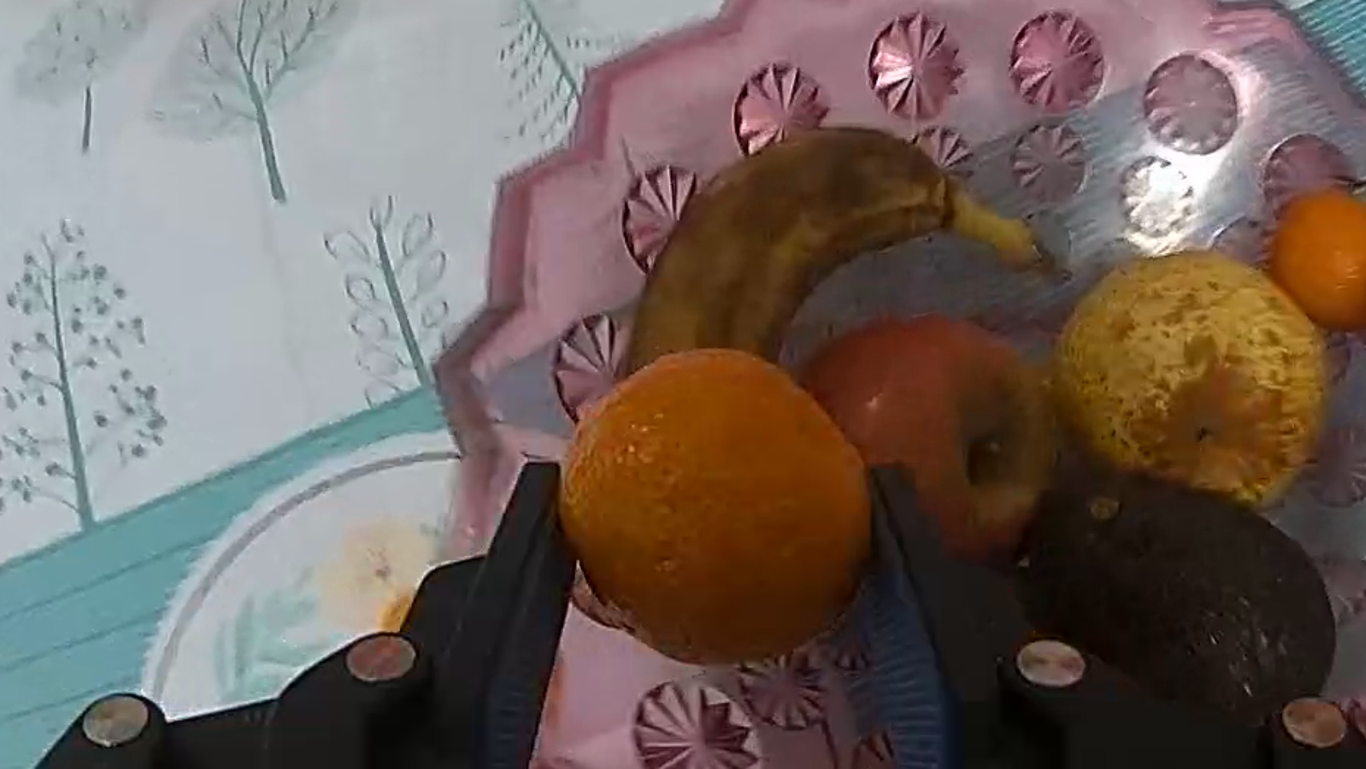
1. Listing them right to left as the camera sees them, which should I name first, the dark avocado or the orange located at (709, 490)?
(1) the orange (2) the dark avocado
(2)
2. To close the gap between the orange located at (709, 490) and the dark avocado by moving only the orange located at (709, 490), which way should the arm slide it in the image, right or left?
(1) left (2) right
(2)
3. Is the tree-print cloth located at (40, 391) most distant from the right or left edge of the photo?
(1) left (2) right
(2)
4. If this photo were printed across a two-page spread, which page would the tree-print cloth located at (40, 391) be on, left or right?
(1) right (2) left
(2)
